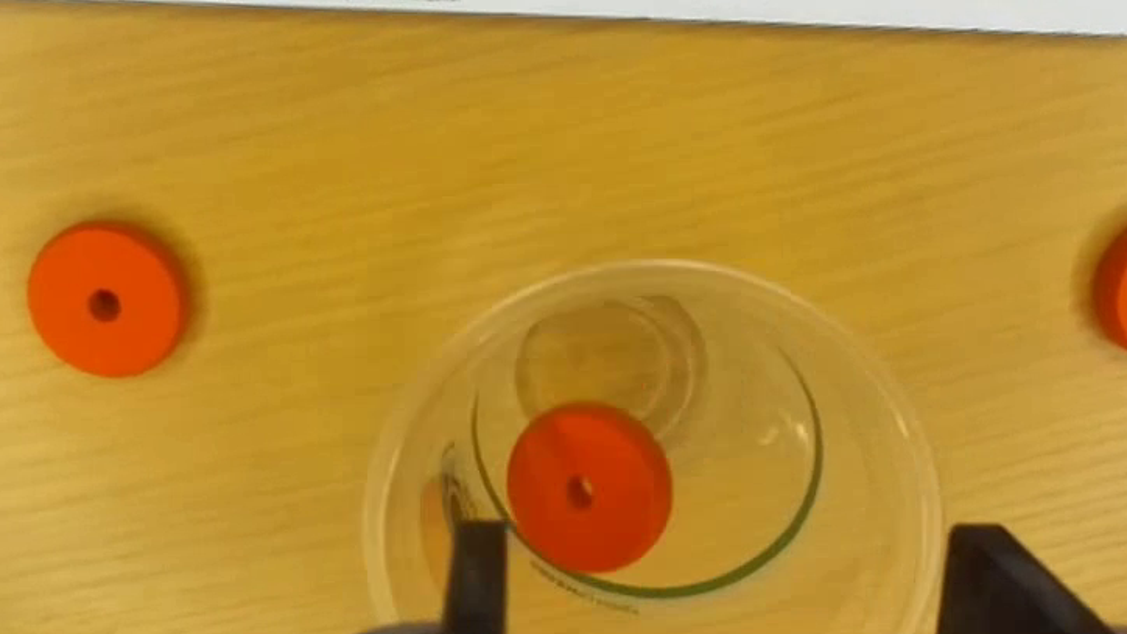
Query: What's the minimum gripper opening that fits around the orange disc at column 589, row 488 (metres)?
Result: approx. 0.04 meters
Query: Give me the width of the orange circle at column 105, row 285, please. (in metres)
Result: approx. 0.04 meters
